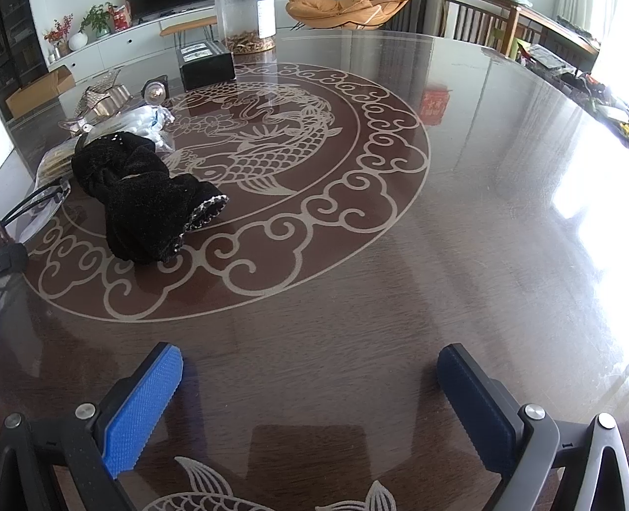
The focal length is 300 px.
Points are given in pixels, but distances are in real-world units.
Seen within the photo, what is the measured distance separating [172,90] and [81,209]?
0.619 ft

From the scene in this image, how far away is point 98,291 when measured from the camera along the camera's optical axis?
0.125m

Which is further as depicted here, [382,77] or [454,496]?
[382,77]

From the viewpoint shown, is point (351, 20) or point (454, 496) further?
point (351, 20)

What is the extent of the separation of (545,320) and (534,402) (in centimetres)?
4.4

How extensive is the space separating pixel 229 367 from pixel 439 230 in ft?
0.400

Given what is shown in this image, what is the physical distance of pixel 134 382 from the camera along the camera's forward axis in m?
0.076

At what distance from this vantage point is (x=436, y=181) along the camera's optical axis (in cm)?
17.7

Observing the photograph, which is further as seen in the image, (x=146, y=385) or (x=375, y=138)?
(x=375, y=138)

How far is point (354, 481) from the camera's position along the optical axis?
0.083 meters

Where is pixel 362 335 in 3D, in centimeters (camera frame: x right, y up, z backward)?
(1.9, -3.2, -11.8)

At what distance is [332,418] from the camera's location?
98 mm

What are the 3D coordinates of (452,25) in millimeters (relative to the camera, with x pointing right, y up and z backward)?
(1063, 1743, -1637)

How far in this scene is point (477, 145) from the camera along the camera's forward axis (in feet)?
0.686

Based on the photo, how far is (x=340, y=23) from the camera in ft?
4.510

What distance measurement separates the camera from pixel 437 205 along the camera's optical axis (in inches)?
6.43

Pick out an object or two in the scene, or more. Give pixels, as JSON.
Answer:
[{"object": "clear jar", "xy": [244, 13]}]
